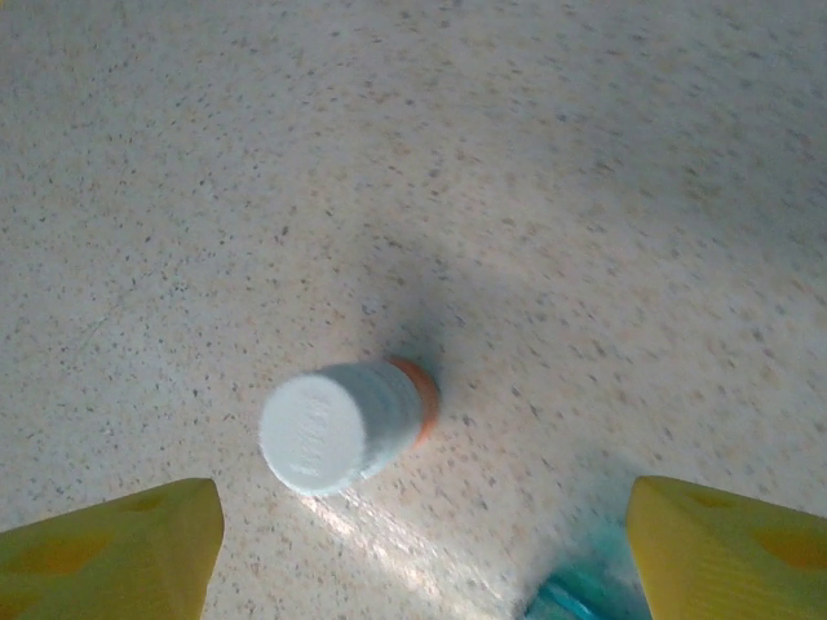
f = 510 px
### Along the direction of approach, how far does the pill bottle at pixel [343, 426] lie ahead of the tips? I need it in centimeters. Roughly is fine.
6

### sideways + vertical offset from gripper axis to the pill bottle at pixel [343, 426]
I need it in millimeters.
25 to the left; 33 down

